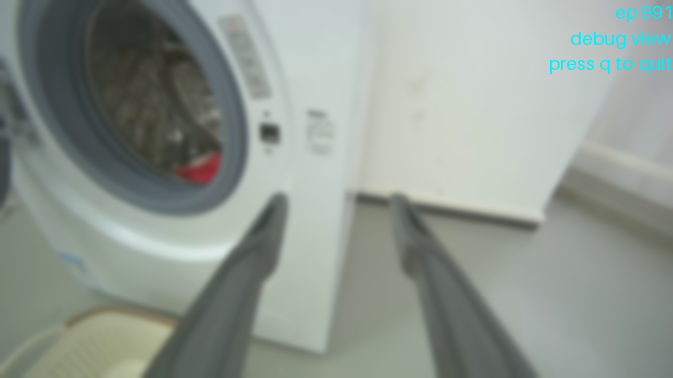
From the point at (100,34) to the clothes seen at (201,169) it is 282 mm.
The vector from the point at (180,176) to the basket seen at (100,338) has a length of 329 mm.
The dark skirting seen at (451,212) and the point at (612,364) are 562 mm apart.
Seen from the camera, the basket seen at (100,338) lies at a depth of 451 mm.
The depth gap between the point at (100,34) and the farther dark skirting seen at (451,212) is 543 mm.
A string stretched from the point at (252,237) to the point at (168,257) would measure 462 mm.
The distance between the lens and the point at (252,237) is 87 mm.
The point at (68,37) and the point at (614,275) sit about 1457 mm from each other.
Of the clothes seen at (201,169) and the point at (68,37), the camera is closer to the point at (68,37).
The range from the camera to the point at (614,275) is 791 mm.
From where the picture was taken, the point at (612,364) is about 555 mm away.
